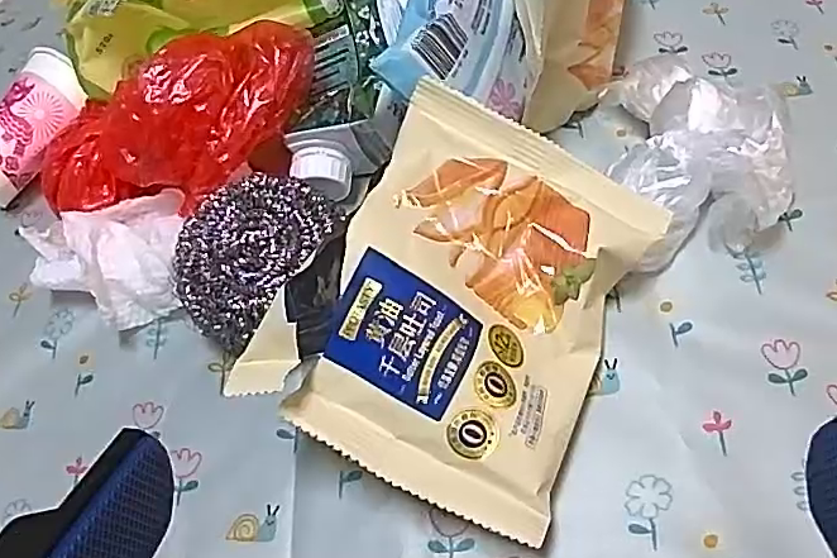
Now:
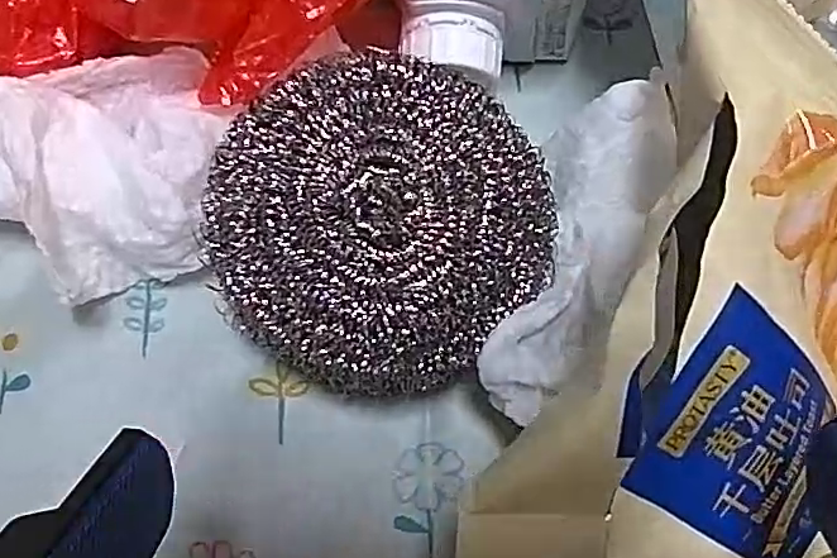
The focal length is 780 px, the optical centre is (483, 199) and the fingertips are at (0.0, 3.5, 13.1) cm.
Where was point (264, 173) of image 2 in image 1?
[199, 244]
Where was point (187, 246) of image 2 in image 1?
[173, 292]
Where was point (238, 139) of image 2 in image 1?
[187, 229]
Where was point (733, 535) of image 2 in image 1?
[393, 387]
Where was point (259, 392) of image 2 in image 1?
[213, 370]
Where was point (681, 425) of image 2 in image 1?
[349, 323]
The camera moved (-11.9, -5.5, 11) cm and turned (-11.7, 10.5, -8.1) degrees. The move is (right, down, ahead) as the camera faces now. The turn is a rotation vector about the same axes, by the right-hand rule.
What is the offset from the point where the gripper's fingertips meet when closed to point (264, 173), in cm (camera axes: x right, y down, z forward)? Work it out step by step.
In image 1: (199, 244)
Lens distortion: too large to triangulate
Depth ≈ 16.0 cm
Right of the camera = (x - centre x) × depth / focal length = (264 - 483) × 16.0 / 780 = -4.5 cm
Down from the camera = (y - centre y) × depth / focal length = (173 - 199) × 16.0 / 780 = -0.5 cm
From the fingertips = (right, down, depth) - fingertips = (-4.5, -0.5, 16.0) - (0.0, 3.5, 13.1) = (-4.5, -4.0, 2.9) cm
Is that point where the fingertips would close? no
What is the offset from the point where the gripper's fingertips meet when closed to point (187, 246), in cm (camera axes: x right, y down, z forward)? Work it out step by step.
In image 1: (173, 292)
Lens distortion: too large to triangulate
Depth ≈ 17.4 cm
Right of the camera ≈ -7.0 cm
Down from the camera ≈ 1.1 cm
From the fingertips = (right, down, depth) - fingertips = (-7.0, 1.1, 17.4) - (0.0, 3.5, 13.1) = (-7.0, -2.4, 4.3) cm
Is that point where the fingertips would close? no
